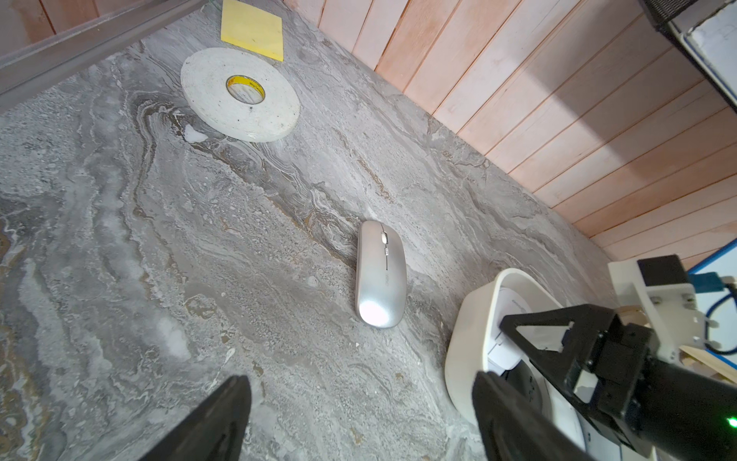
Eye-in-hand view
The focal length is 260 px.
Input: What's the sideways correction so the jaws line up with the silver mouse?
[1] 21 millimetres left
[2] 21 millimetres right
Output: 2
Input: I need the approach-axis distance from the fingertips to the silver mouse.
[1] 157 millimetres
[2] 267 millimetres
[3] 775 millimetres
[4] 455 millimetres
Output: 1
